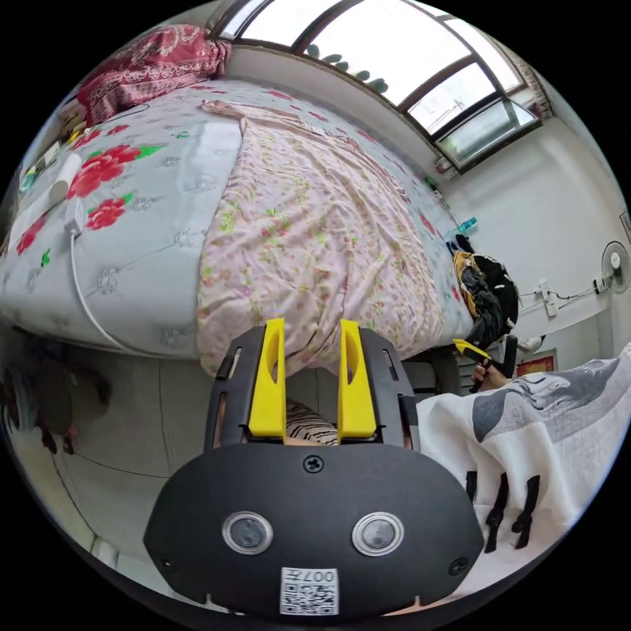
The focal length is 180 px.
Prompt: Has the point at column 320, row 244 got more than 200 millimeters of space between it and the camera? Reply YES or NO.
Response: YES

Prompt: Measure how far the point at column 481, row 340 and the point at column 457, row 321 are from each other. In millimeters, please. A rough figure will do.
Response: 292 millimeters

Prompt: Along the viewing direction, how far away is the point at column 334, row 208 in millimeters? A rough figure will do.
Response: 344 millimeters

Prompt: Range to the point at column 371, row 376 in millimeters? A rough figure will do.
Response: 81 millimeters

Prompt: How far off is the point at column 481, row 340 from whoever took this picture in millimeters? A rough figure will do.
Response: 679 millimeters

